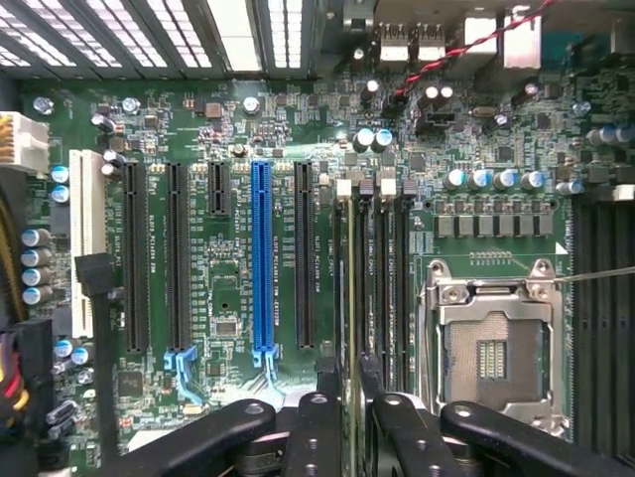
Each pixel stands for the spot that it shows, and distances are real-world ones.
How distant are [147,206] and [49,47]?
76 millimetres

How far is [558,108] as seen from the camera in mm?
203

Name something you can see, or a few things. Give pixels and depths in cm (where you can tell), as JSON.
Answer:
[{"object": "cpu socket", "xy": [491, 347], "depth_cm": 19.9}, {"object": "ram", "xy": [350, 297]}]

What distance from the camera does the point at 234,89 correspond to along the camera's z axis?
0.194m

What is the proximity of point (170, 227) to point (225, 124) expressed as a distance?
57mm

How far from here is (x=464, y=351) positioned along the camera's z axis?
0.198 meters

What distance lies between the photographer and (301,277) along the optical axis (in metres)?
0.193

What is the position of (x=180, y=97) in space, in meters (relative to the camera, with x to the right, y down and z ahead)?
(-0.068, -0.072, 0.193)

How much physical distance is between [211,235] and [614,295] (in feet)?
0.691

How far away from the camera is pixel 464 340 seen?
19.8 cm

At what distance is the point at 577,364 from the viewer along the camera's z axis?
20.2cm

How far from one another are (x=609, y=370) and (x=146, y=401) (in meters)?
0.239

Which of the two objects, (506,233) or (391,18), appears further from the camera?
(506,233)

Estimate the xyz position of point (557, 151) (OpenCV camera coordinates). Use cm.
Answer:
(12.6, -4.8, 20.3)

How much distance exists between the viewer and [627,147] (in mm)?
205

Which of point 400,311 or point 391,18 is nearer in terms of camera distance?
point 391,18

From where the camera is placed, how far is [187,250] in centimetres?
19.2
